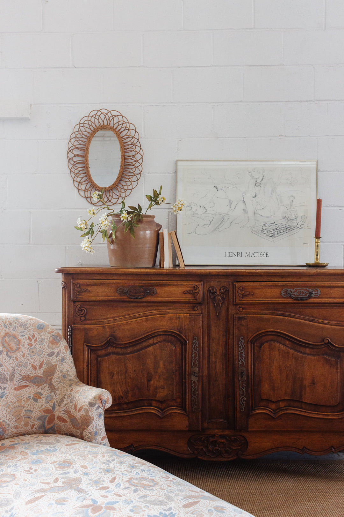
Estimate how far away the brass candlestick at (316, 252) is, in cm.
183.9
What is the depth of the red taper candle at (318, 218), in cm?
180.3
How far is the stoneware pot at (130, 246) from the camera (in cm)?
175.5
